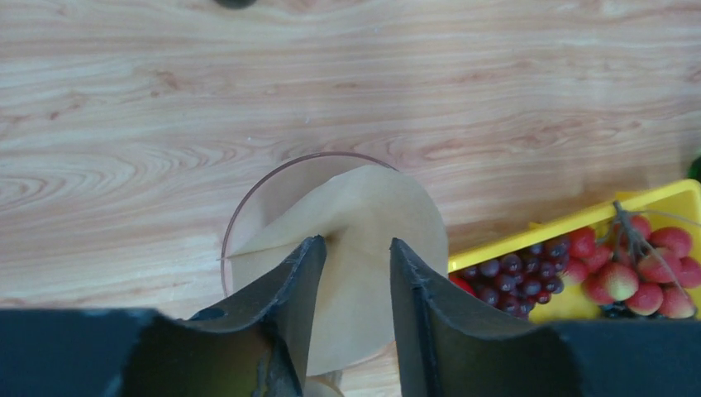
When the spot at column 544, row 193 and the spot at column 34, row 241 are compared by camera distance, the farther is the spot at column 544, row 193.
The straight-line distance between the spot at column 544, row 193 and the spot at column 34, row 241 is 56.2 centimeters.
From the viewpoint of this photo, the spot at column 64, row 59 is 34.5 centimeters away.
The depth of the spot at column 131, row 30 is 35.3 centimeters.
